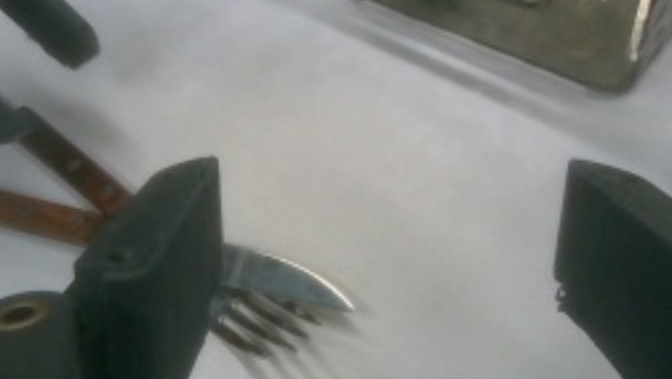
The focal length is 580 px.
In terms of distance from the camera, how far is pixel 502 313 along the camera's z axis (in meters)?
0.18

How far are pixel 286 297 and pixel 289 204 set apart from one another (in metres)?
0.04

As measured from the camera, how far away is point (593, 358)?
17.2cm

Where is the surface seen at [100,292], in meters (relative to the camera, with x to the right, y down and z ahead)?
(-0.026, 0.011, 0.065)

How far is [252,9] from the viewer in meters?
0.31

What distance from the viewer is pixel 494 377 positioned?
174 mm

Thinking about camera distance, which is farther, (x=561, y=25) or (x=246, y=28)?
(x=246, y=28)

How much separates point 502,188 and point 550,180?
0.057ft

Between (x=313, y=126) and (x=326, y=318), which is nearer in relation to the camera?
(x=326, y=318)

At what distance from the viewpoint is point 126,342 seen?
66 millimetres

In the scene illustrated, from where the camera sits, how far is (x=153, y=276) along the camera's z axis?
0.07 m

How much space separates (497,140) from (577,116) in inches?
1.29

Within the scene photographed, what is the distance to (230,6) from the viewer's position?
31.4cm

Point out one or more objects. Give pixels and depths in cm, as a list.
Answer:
- fork tines [254, 332]: 19.7 cm

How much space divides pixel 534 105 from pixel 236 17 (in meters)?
0.16

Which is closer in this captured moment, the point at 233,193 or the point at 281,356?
the point at 281,356

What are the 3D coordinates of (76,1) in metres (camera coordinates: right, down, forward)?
(-0.159, -0.115, 0.348)

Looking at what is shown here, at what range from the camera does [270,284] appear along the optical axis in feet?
0.67
